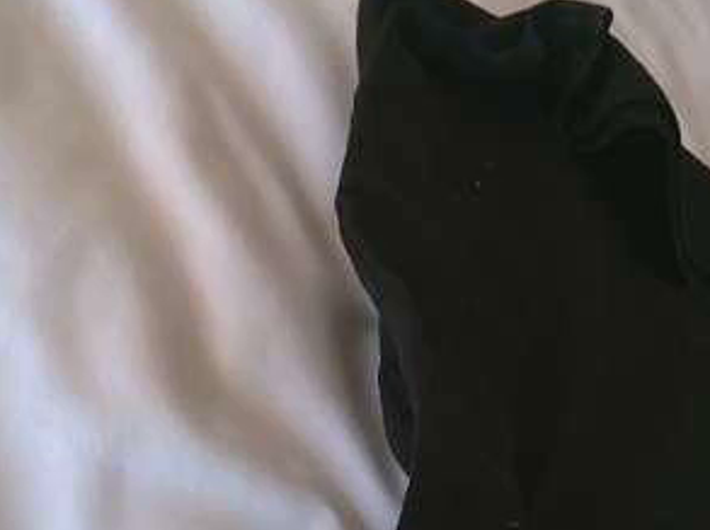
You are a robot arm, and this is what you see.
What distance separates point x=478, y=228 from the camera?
approx. 32.9 cm
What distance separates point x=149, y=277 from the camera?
approx. 24.3 cm
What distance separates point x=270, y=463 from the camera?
approx. 22.5 cm
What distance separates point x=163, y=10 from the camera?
approx. 31.9 cm
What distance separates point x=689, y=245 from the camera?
approx. 40.4 cm
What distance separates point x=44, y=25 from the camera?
approx. 28.5 cm
